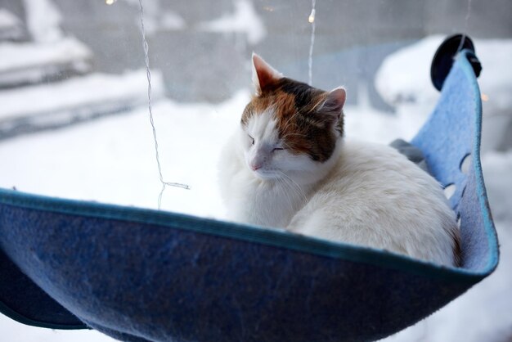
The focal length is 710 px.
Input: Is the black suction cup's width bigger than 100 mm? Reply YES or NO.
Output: NO
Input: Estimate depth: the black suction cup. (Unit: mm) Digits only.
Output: 971
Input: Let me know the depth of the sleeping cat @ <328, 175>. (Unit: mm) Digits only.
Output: 777
